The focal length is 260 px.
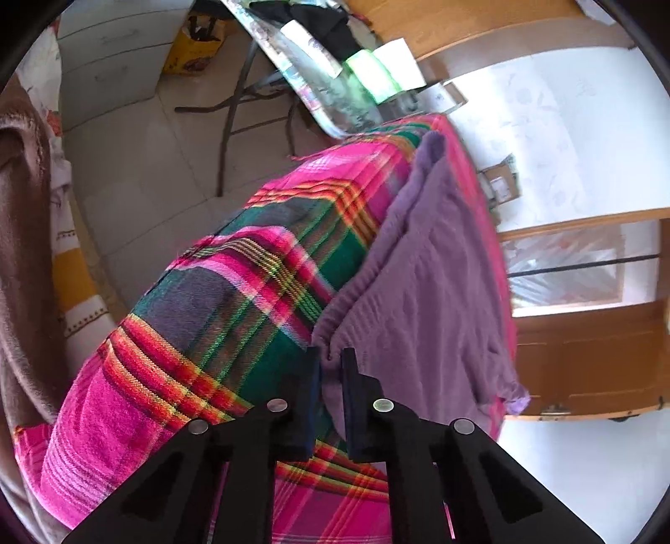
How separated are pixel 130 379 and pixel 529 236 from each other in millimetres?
1748

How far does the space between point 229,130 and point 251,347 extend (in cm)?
80.8

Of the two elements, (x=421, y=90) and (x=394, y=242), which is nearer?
(x=394, y=242)

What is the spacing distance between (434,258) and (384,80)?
0.469 m

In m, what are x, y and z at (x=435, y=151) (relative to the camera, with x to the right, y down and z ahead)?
(0.116, -0.154, 0.247)

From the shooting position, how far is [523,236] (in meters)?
1.240

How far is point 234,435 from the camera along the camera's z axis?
0.218ft

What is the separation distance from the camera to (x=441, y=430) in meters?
0.070

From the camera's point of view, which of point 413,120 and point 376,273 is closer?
point 376,273

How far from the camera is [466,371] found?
265mm

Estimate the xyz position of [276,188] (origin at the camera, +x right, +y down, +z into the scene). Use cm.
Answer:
(-4.7, -8.0, 19.5)

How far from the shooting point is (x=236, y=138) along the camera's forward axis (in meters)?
0.818

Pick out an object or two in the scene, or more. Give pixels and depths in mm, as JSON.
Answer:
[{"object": "folding table", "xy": [318, 84], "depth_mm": 343}, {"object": "blanket", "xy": [210, 314], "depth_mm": 99}]

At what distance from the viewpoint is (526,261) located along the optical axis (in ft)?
5.051

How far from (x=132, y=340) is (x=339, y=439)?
5.08 inches

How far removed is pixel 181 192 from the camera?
694 millimetres

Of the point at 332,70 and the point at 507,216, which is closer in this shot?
the point at 332,70

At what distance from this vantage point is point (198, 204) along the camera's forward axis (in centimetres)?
73.9
